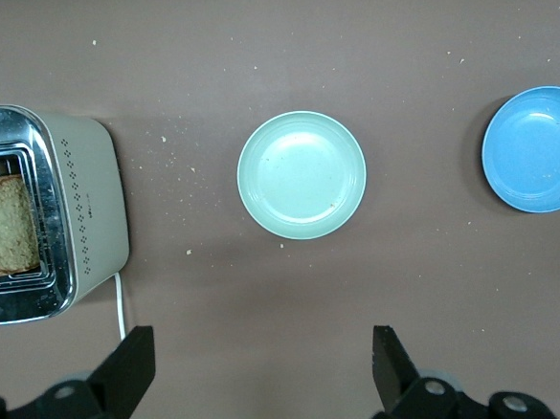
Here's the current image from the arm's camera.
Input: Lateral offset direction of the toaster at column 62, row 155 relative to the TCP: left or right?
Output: left
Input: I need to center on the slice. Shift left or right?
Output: left
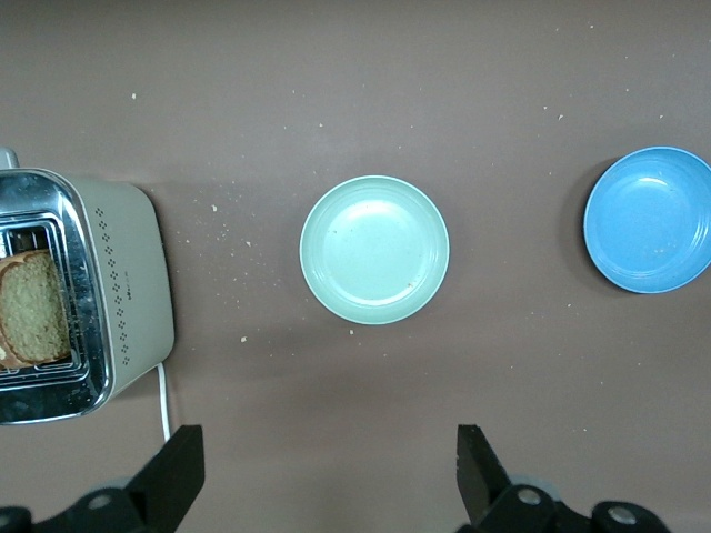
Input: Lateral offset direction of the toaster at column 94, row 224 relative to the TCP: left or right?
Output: left
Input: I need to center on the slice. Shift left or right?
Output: left
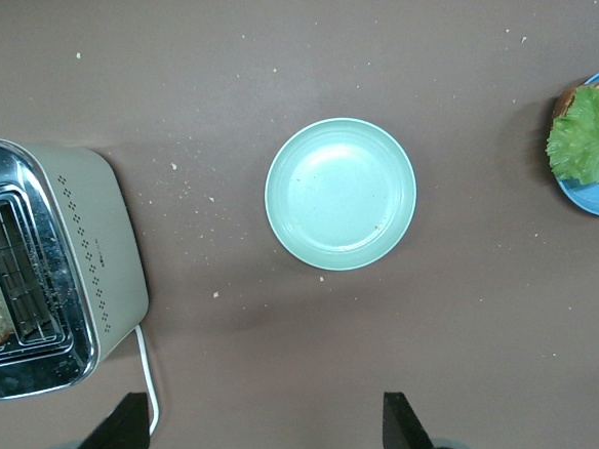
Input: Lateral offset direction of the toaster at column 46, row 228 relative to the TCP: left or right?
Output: left
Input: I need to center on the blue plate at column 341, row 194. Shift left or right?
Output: right
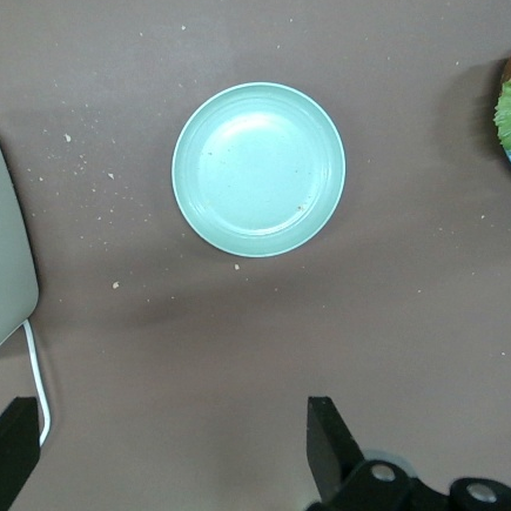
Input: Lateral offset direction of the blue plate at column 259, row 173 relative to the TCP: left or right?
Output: right
